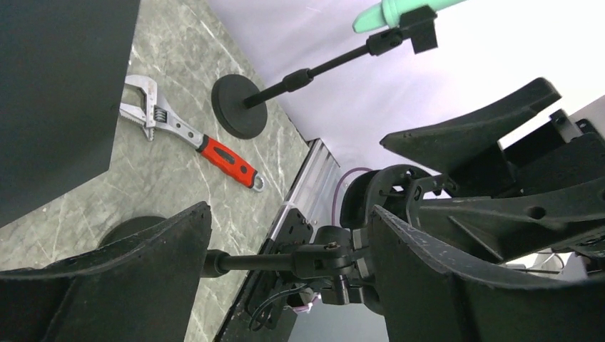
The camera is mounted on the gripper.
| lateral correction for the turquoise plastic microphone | Right. |
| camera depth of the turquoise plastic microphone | 30.8 cm. |
